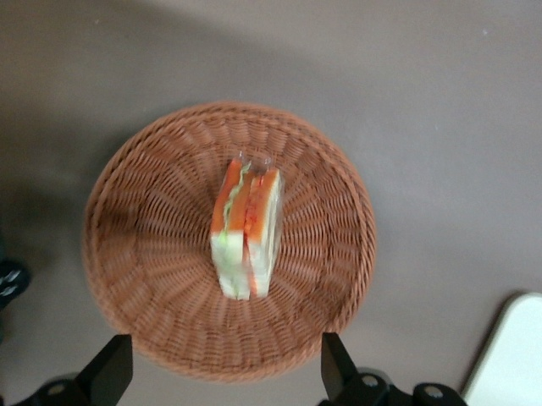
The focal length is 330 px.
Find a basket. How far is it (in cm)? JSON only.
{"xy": [144, 227], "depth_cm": 35.1}
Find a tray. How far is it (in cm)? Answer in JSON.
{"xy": [512, 355], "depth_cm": 43.4}
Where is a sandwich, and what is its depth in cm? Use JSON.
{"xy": [246, 227], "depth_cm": 24.7}
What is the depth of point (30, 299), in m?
0.374
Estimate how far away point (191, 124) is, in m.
0.303
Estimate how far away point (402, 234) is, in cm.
39.3
